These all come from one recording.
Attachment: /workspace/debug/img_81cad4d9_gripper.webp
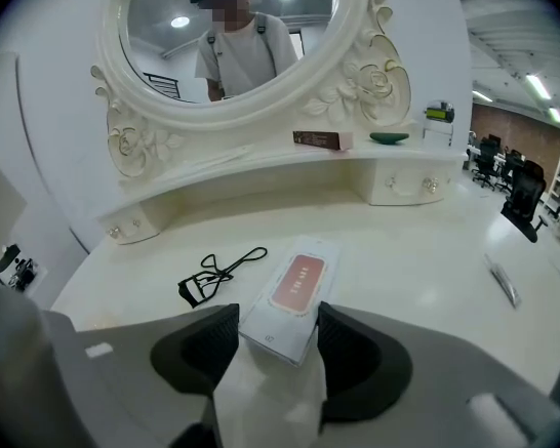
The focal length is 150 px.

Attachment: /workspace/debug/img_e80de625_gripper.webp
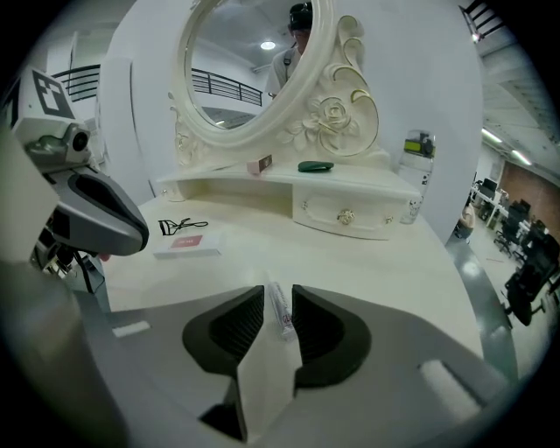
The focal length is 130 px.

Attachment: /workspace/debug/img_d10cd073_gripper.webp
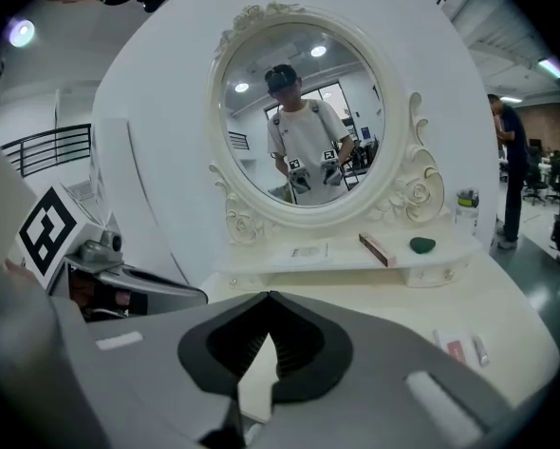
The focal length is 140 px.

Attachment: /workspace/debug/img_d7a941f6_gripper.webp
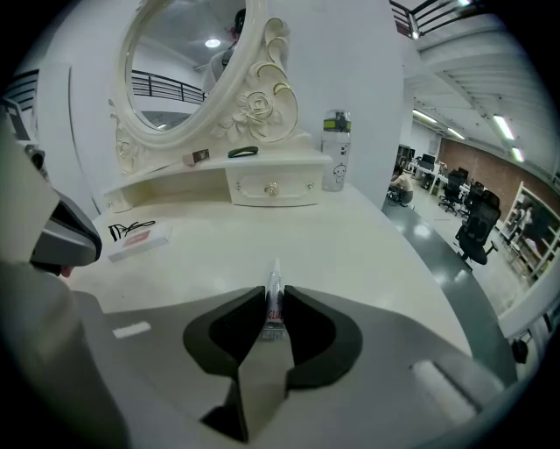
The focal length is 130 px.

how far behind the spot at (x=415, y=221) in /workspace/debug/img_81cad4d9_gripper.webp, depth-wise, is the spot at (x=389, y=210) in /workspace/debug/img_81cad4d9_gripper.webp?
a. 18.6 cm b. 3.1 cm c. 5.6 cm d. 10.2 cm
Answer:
b
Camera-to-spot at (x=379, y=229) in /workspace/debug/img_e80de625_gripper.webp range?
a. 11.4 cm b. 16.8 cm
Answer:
b
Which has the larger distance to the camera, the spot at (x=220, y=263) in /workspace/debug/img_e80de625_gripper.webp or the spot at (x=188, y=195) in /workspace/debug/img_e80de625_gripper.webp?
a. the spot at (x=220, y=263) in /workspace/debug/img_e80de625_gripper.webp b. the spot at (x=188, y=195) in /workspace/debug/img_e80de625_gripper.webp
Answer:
b
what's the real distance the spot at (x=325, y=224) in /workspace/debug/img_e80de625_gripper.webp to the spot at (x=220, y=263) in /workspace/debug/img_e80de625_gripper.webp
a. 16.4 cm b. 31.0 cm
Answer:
a
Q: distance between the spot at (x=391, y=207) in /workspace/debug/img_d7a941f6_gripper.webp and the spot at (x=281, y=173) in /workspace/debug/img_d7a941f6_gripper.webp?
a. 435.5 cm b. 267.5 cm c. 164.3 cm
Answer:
b
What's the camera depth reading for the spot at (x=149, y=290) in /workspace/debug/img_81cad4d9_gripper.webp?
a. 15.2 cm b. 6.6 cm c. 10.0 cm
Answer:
a
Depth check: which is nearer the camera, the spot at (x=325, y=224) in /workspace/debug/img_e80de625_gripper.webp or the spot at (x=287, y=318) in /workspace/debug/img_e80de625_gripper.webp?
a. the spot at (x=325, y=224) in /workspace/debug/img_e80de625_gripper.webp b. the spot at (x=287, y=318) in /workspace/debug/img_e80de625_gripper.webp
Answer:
b
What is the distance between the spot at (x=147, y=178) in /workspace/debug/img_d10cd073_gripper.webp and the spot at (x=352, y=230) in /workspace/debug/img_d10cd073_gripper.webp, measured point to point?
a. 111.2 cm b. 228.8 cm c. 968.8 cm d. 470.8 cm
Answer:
a
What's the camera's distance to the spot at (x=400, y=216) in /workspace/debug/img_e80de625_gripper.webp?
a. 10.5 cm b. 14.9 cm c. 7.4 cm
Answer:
b
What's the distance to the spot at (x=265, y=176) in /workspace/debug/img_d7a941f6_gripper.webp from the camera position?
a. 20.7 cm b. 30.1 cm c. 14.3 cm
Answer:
a
